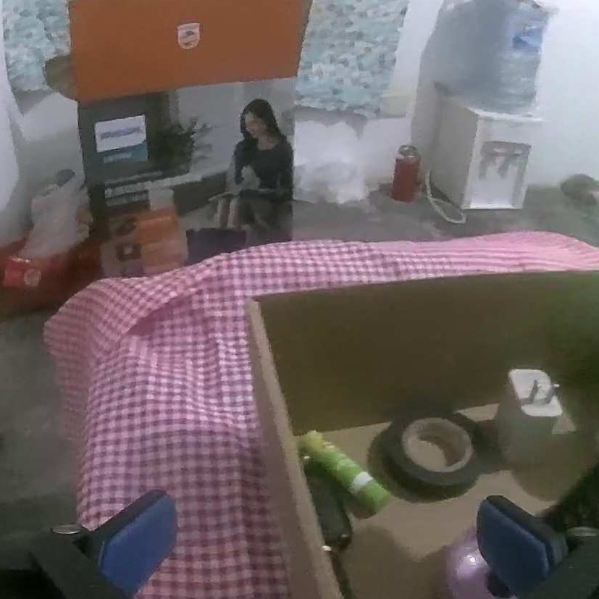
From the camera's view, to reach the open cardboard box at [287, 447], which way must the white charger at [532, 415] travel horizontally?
left

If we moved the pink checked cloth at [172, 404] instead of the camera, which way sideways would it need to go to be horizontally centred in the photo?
right

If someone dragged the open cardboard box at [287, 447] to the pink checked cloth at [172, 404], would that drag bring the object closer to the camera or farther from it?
farther

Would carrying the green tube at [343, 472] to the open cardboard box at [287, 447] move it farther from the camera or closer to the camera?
closer

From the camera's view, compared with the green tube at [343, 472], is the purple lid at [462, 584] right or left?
right

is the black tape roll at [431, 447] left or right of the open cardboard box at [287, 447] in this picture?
right

